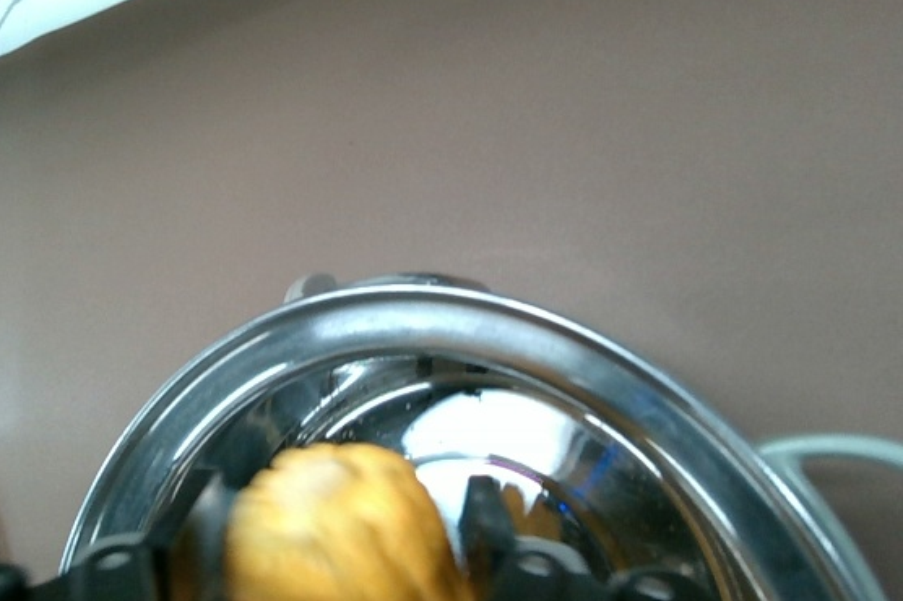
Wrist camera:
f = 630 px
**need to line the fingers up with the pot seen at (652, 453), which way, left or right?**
right

